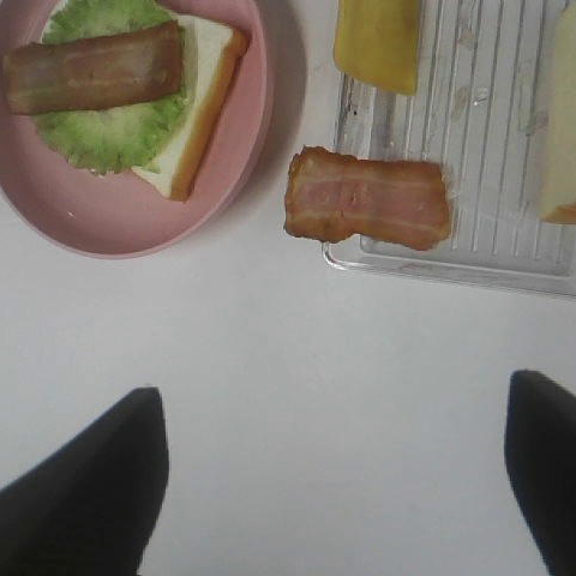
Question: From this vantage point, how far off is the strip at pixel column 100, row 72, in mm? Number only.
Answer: 365

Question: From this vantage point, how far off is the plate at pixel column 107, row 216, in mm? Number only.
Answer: 390

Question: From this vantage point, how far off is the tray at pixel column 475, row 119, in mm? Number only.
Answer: 333

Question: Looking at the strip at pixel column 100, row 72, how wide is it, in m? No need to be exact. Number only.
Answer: 0.04

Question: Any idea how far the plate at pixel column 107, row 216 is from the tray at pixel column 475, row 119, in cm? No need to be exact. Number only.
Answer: 24

